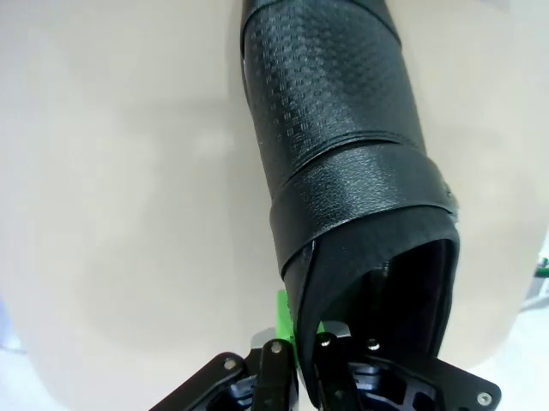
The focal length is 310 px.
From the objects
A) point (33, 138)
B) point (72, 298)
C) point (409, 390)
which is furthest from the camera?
point (72, 298)

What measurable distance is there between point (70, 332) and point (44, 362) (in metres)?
0.07

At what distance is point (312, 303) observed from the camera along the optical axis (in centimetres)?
9.4

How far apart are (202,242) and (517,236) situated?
0.33 meters

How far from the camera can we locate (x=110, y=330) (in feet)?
0.71

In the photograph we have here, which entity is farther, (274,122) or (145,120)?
(145,120)

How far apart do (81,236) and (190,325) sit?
10.7 cm

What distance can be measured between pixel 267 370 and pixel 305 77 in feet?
0.34

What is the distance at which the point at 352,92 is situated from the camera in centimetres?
10.4

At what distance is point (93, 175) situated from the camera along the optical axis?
17.4cm

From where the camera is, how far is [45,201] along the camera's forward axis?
0.563ft

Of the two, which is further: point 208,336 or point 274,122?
point 208,336

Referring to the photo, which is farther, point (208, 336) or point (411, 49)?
point (208, 336)

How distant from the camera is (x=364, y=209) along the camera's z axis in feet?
0.30

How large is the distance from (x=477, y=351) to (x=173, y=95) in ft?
1.47

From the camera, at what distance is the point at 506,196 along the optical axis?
0.25 meters

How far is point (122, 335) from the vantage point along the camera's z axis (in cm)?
22.0

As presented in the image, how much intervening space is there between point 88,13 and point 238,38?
0.10 m

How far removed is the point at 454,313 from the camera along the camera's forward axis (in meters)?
0.29

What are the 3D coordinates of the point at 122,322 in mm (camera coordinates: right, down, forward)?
(-126, 80, 216)

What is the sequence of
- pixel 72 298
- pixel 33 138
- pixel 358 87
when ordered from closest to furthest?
pixel 358 87
pixel 33 138
pixel 72 298

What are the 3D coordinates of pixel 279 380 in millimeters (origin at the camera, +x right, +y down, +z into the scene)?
(-1, 48, 86)

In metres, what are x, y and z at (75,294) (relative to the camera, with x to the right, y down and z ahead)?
(-0.160, 0.057, 0.200)
